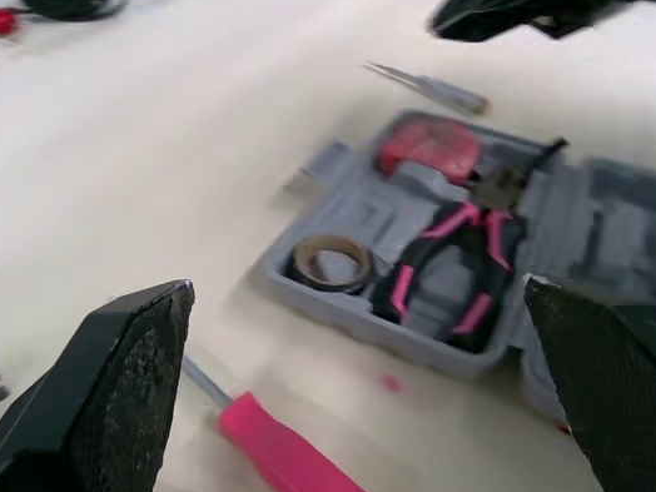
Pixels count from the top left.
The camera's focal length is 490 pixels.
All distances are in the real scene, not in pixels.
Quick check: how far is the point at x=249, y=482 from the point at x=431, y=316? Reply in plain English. About 10.7 cm, straight-line.
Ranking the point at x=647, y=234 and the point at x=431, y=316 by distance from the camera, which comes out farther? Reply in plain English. The point at x=647, y=234, by depth.
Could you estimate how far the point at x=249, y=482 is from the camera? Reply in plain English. It's roughly 17.7 cm from the lens.
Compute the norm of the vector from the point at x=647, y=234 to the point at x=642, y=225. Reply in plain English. They're about 0.6 cm apart.
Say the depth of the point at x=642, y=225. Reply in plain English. 28.2 cm, roughly.
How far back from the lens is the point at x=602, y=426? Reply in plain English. Approximately 7.7 cm.
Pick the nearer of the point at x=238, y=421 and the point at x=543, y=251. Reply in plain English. The point at x=238, y=421 is closer to the camera.
